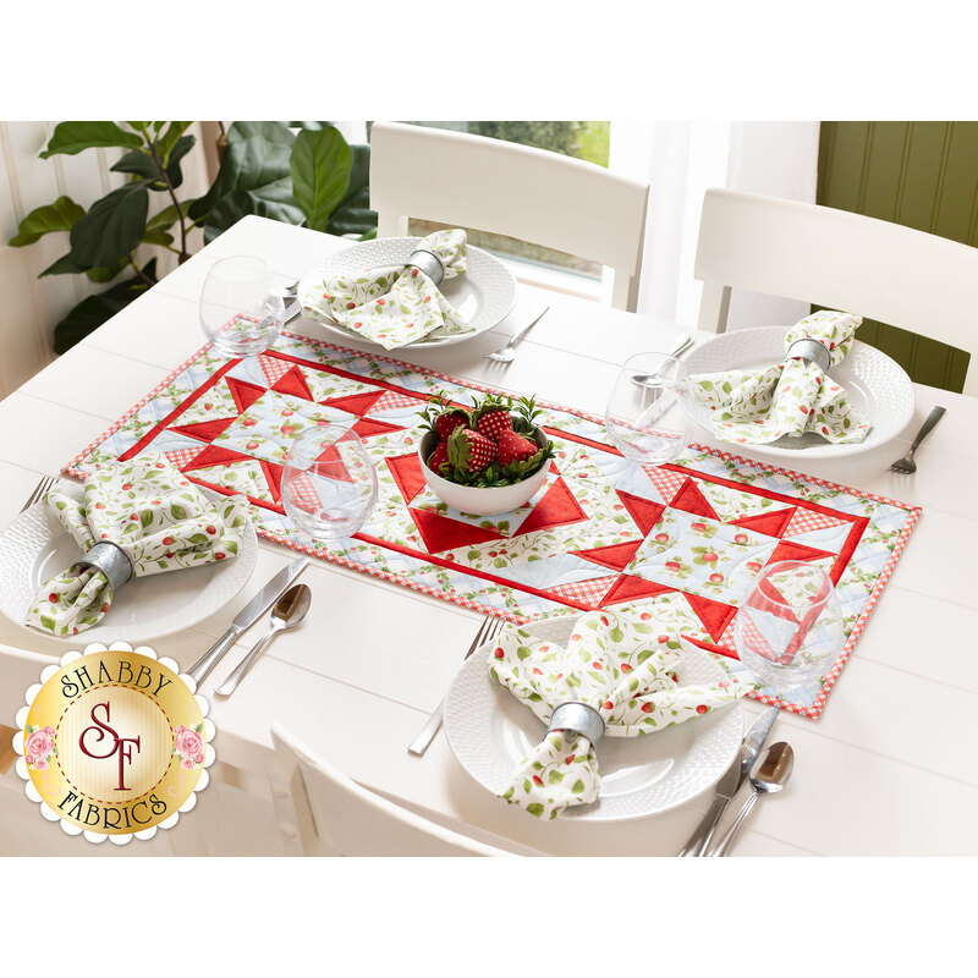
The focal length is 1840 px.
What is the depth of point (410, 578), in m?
1.84
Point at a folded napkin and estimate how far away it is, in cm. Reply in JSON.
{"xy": [602, 683], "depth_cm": 166.9}
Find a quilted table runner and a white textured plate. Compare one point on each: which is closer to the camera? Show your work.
Quilted table runner: pixel (542, 540), depth ≈ 188.4 cm
White textured plate: pixel (621, 758), depth ≈ 165.3 cm
Compare the depths: 165.3 < 188.4
Answer: white textured plate
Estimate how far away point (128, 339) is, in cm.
218.7
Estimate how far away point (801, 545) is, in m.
1.88
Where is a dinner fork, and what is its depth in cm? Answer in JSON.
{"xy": [439, 709], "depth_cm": 170.1}
